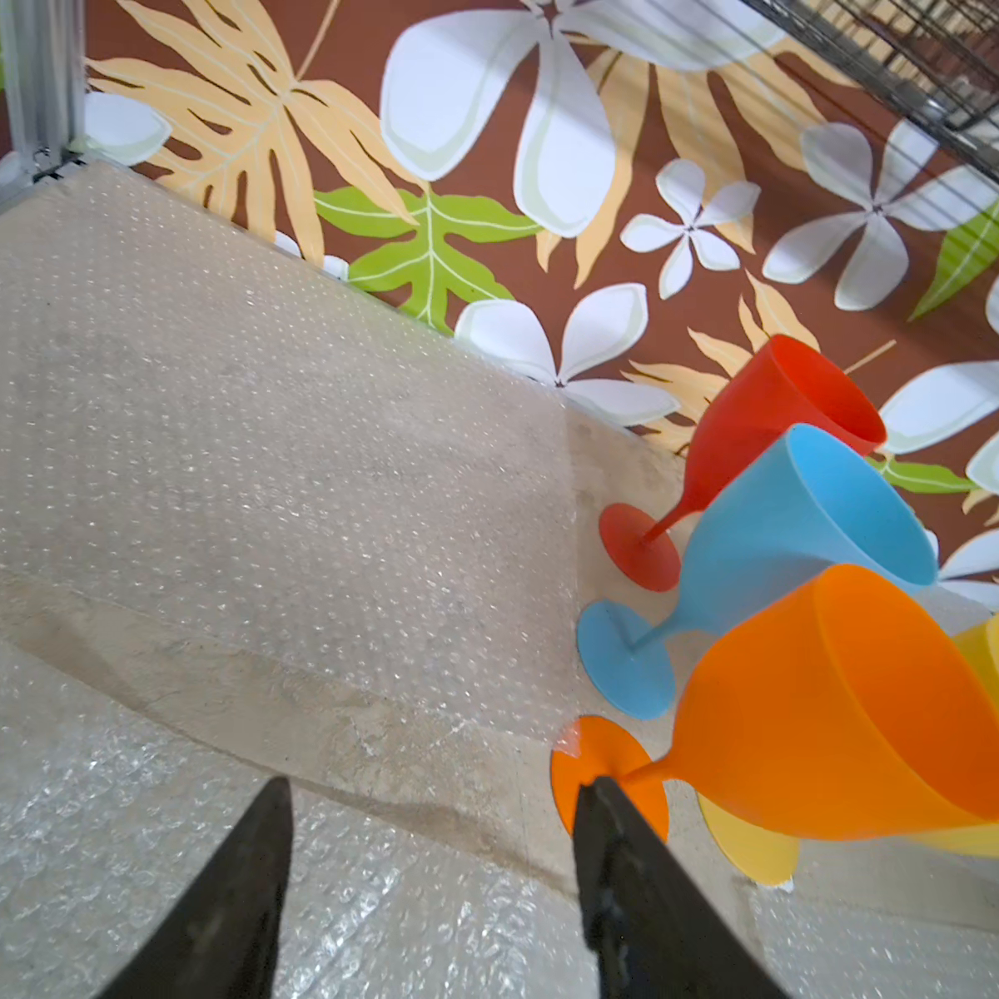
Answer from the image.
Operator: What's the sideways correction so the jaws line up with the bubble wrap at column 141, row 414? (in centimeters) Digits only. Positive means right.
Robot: -16.8
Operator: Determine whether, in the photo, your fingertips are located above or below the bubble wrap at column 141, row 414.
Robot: below
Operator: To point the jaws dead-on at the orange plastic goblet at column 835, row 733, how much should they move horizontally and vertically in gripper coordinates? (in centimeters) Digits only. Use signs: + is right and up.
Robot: +12.6, -5.6
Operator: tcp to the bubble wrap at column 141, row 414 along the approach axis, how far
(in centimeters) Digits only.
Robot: 23.8
